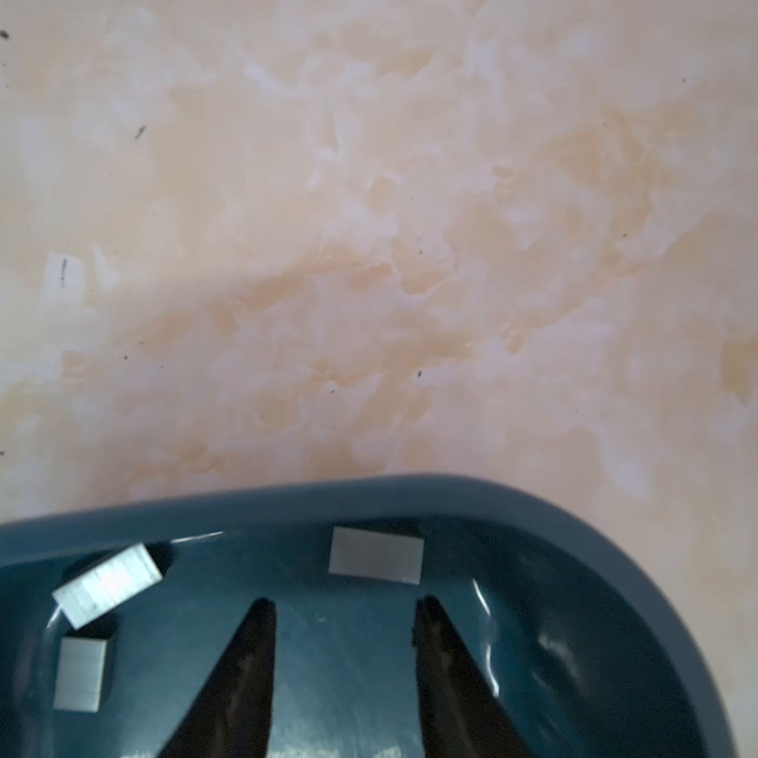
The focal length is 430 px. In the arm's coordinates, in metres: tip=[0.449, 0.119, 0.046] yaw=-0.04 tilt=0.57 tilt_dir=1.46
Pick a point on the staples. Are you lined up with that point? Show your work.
Staples: pixel (376, 554)
Where the gripper would land: (334, 577)
Error right in the picture ≈ 0.013 m
Error up in the picture ≈ 0.007 m
Picture right, in the arm's axes = (cos(yaw), sin(yaw)) = (cos(-0.04), sin(-0.04)) = (0.999, -0.040)
Picture up, in the arm's axes = (-sin(yaw), cos(yaw)) = (0.040, 0.999)
Move = error right · picture right + error up · picture up = 0.013 · (0.999, -0.040) + 0.007 · (0.040, 0.999) = (0.013, 0.006) m
Target = tip + move = (0.449, 0.119) + (0.013, 0.006) = (0.462, 0.125) m
Length of the move = √(0.013² + 0.006²) = 0.014 m
Lined up (within 0.02 m)? 0.014 < 0.02, so yes
